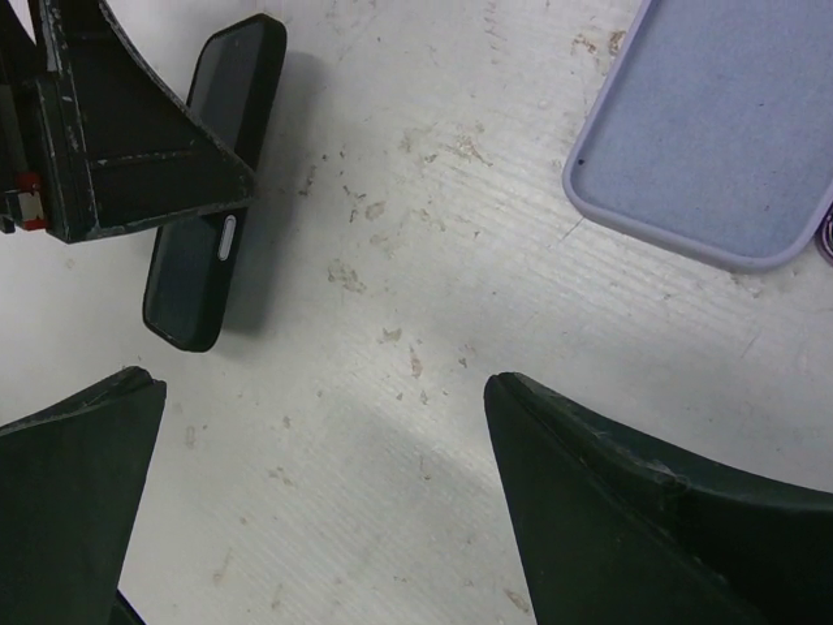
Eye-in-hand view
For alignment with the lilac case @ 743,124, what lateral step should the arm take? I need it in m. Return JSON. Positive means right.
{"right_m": 0.137}
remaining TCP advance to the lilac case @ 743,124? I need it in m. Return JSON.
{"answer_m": 0.081}
